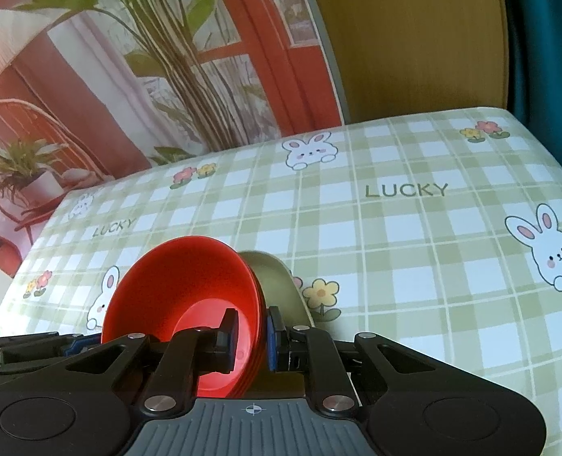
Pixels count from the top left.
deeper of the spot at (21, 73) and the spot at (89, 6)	the spot at (21, 73)
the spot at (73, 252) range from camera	41.0 cm
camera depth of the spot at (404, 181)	31.1 cm
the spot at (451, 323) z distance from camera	19.6 cm
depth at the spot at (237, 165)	43.0 cm
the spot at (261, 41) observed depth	37.3 cm
